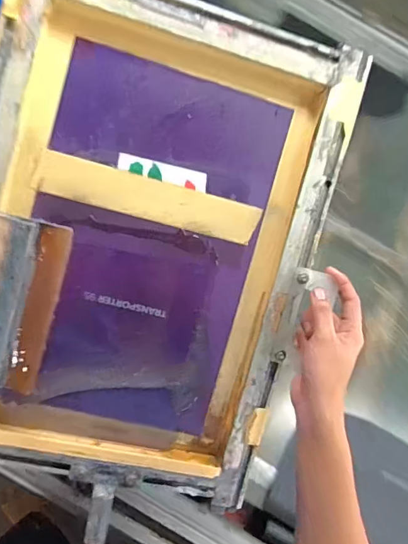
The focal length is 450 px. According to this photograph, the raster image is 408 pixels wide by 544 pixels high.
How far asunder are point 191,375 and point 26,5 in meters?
0.441

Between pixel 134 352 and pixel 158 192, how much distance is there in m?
0.192

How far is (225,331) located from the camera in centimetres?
55.7

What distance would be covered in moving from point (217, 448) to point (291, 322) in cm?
18.6

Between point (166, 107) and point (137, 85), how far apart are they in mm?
40

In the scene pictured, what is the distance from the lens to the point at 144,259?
530 millimetres

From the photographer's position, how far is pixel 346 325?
0.488 metres

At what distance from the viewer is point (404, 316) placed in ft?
3.025

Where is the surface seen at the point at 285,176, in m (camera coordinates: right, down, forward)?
(0.096, -0.113, 0.539)

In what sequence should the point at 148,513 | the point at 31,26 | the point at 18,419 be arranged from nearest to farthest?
the point at 31,26 → the point at 18,419 → the point at 148,513

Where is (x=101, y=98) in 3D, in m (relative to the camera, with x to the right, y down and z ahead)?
(-0.115, -0.193, 0.498)

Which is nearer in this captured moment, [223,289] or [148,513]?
[223,289]

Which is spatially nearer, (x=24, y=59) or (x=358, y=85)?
(x=24, y=59)

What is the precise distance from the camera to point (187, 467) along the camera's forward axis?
54.0 cm

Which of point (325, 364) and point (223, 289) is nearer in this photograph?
point (325, 364)

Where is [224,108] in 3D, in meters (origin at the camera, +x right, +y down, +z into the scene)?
(0.023, -0.190, 0.527)

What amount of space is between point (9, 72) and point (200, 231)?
263 mm

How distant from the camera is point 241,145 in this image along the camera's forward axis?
53.8cm

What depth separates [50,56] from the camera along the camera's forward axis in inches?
18.93

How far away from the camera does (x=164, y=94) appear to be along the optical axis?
50.8 cm

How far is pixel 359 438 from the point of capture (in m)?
0.798

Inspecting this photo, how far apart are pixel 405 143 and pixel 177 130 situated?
2.576 feet

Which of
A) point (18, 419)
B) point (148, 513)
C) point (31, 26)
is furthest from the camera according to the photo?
point (148, 513)
